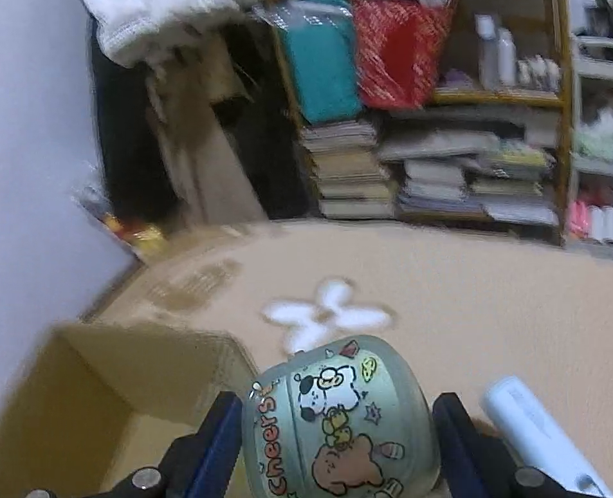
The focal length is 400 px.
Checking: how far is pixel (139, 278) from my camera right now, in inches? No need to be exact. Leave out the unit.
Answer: 20
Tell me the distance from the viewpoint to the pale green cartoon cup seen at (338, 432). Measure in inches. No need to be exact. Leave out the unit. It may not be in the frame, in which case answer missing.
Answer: 4
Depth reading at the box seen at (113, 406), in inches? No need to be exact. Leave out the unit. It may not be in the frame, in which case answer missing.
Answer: 10
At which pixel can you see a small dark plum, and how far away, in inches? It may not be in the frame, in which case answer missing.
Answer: missing
